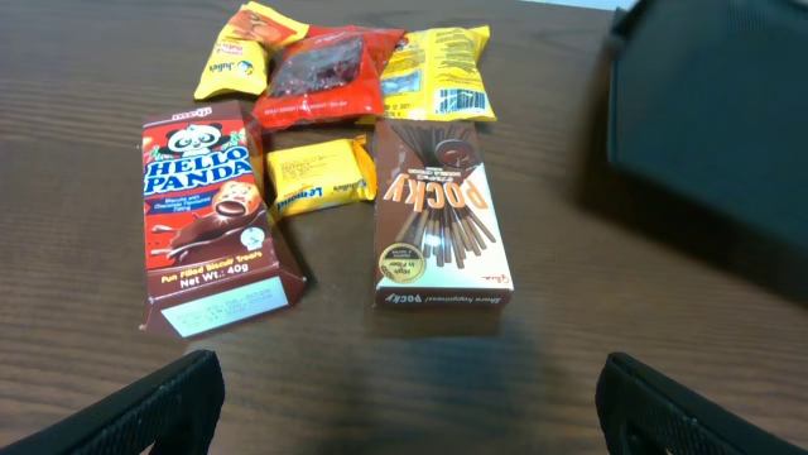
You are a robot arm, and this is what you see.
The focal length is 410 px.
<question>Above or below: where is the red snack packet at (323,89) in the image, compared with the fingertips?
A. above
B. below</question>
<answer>A. above</answer>
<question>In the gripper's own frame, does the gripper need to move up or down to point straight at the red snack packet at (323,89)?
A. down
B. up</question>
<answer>B. up</answer>
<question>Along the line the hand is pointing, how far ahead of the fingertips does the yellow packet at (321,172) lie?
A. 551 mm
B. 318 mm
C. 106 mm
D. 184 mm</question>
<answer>D. 184 mm</answer>
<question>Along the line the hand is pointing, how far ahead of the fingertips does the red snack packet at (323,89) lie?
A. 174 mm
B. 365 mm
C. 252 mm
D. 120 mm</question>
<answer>C. 252 mm</answer>
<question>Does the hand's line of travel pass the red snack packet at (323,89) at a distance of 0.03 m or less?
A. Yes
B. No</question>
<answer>B. No</answer>
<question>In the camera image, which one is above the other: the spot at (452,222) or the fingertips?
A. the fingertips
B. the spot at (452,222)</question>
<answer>B. the spot at (452,222)</answer>
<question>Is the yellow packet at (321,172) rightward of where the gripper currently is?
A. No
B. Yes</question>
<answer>A. No</answer>
